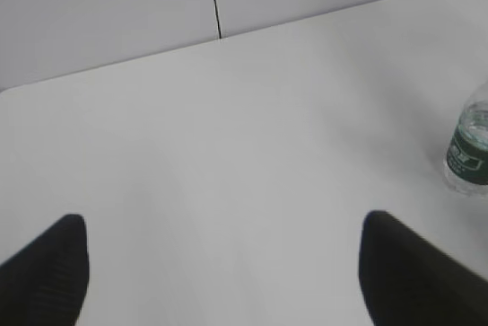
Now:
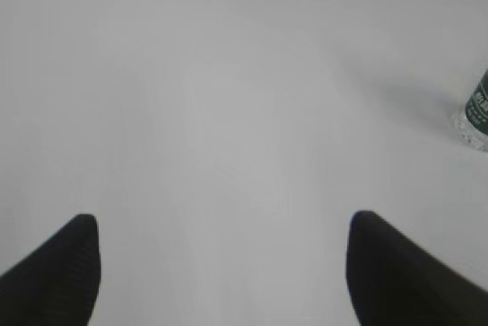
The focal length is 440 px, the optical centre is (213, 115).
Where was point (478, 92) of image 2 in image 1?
[453, 145]
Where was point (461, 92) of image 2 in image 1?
[442, 139]
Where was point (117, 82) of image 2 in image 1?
[128, 173]
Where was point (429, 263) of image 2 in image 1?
on the gripper
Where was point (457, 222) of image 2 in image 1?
hidden
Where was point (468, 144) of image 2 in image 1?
[455, 190]
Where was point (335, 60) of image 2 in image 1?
[323, 122]
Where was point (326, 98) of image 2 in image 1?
[319, 162]
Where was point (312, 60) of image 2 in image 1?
[302, 125]
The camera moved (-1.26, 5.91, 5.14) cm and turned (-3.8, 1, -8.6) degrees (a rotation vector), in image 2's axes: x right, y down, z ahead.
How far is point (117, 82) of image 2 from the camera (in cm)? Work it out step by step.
Same point in image 1: (128, 173)
Lens distortion: small
Corrected for the turn = (128, 173) rotated by (3.8, -1, 8.6) degrees = (115, 130)
Parallax in y = 130 - 82 = 48 px
Pixels from centre = 130 - 115 = 15 px
Depth = (focal length · move down - pixels from centre · move ahead) / parallax = (440 · 5.91 - 15 · 5.14) / 48 = (2600.4 - 77.1) / 48 = 2523.3 / 48 = 52.6 cm
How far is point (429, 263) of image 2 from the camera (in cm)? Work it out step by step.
Same point in image 1: it moves with the camera, so can't triangulate
Depth by eye ≈ 9.0 cm
